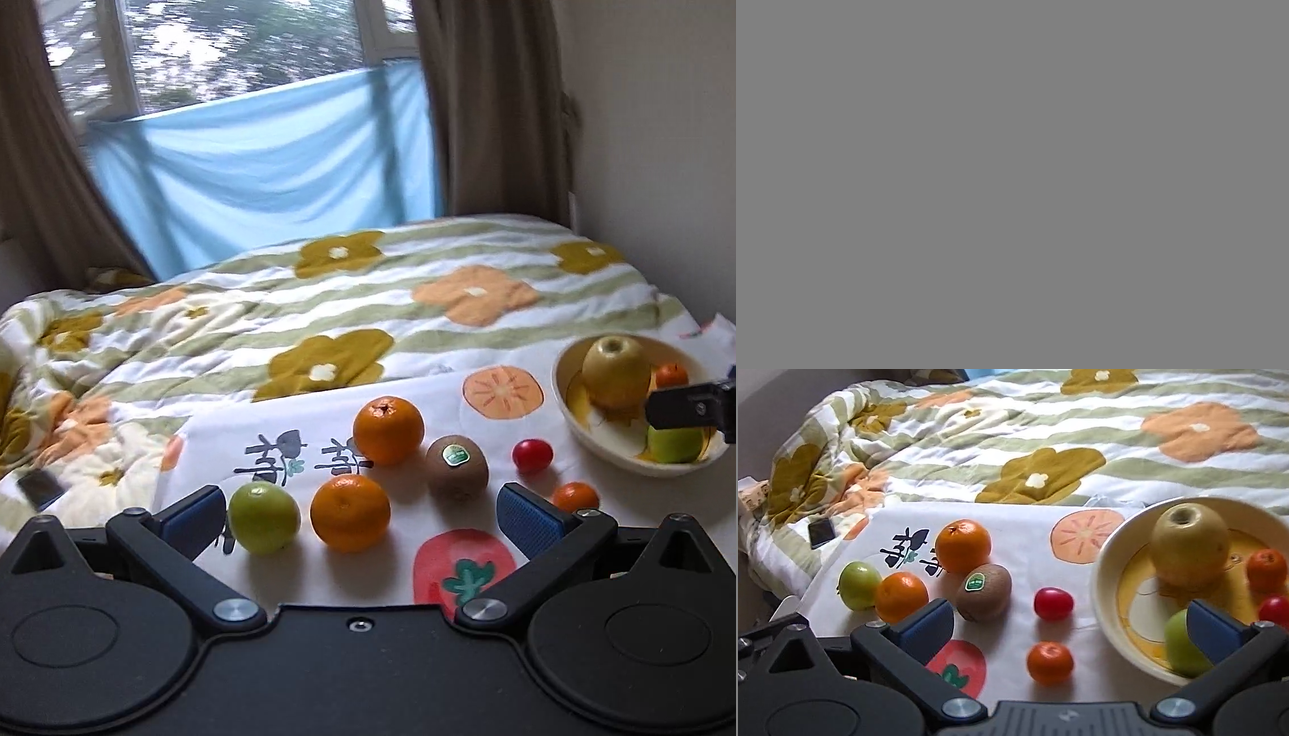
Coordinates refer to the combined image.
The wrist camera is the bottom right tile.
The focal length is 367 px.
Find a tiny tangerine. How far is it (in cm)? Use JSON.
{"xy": [1050, 663], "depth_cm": 26.0}
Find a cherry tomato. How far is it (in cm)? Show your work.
Location: (1053, 603)
Edge pixels: (1033, 604), (1074, 604)
Size in the image = 1074 − 1033 = 41 px
Real size ≈ 3.6 cm
Distance = focal length × real size ÷ size in the image = 367 × 3.6 ÷ 41 = 32.2 cm
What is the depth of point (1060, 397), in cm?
114.1
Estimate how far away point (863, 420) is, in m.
1.208
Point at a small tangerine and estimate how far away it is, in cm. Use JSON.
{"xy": [1266, 571], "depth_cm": 27.2}
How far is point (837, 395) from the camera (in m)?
1.046
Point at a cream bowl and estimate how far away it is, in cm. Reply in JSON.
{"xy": [1105, 557], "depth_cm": 32.0}
